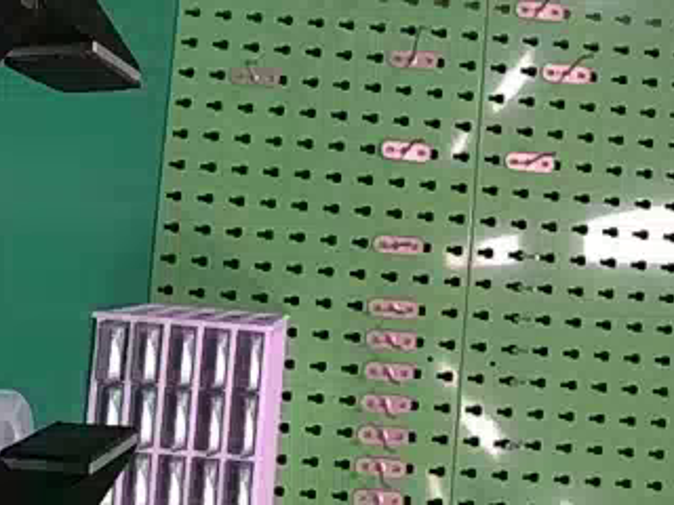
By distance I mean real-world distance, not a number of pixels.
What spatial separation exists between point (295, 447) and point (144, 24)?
65.9 cm

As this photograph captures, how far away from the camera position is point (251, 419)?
1.827 feet

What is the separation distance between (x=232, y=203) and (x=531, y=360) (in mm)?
542

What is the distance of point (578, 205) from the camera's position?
0.710 metres

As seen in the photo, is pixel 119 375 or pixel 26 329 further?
pixel 119 375

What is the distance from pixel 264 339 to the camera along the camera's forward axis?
1.860 feet

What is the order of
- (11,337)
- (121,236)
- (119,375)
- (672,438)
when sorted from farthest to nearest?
(672,438)
(121,236)
(119,375)
(11,337)

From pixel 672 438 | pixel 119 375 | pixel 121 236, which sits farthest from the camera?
pixel 672 438

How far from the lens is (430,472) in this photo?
72.2cm

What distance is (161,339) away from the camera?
569 mm

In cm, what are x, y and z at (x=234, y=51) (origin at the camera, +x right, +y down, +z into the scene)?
(-16.3, -32.2, 73.6)

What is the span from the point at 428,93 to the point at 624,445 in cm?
64.4

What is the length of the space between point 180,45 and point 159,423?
0.573 m

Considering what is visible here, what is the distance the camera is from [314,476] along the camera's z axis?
27.95 inches

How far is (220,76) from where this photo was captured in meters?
0.752

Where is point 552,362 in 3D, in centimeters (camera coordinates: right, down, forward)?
(34.4, 17.6, 70.4)

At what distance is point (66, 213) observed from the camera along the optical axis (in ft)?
1.670

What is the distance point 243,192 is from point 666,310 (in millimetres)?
703

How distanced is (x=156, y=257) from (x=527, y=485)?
68.7cm

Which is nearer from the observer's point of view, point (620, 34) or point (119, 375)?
point (119, 375)

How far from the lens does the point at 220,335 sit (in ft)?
1.849

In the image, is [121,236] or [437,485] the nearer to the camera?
[121,236]

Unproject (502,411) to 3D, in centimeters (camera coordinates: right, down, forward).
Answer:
(26.6, 25.6, 71.5)
